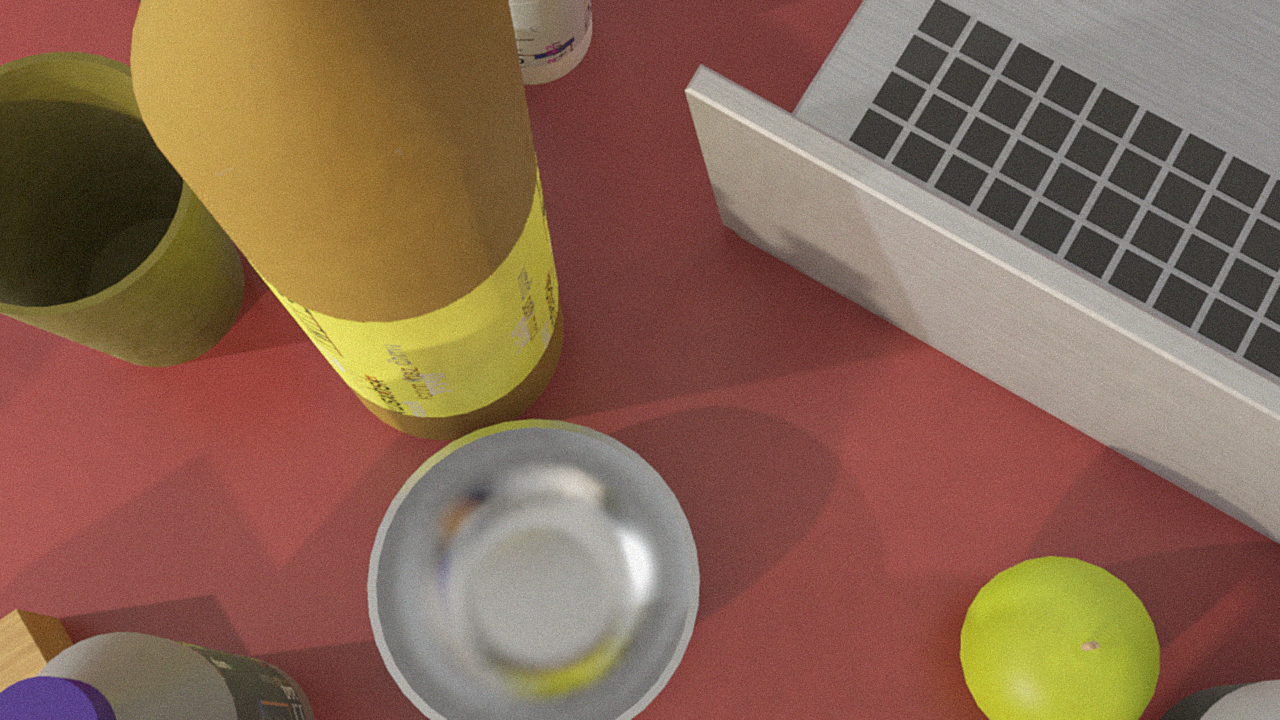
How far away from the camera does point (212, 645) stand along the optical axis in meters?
0.52

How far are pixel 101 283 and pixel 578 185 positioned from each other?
190mm

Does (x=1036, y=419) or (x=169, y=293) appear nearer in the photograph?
(x=169, y=293)

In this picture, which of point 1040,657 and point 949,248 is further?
point 1040,657

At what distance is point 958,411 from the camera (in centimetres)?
53.9

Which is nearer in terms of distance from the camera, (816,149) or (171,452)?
(816,149)

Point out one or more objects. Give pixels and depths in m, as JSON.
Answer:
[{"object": "bowl", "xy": [533, 578], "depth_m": 0.518}]

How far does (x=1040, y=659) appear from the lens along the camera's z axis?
457 millimetres

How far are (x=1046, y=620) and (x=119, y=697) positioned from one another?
0.28 meters

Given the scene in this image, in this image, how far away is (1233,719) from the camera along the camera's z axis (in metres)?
0.44

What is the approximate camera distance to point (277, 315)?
0.55 meters

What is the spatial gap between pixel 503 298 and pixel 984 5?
10.68 inches

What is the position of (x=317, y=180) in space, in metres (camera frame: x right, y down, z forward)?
(-0.070, -0.039, 0.303)

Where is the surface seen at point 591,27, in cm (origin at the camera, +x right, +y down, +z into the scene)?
(-2.0, -13.6, 57.6)

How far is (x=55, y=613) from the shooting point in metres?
0.52

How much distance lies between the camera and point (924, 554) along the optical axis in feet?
1.72

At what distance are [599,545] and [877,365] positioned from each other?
5.05 inches

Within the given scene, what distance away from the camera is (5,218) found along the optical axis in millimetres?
491
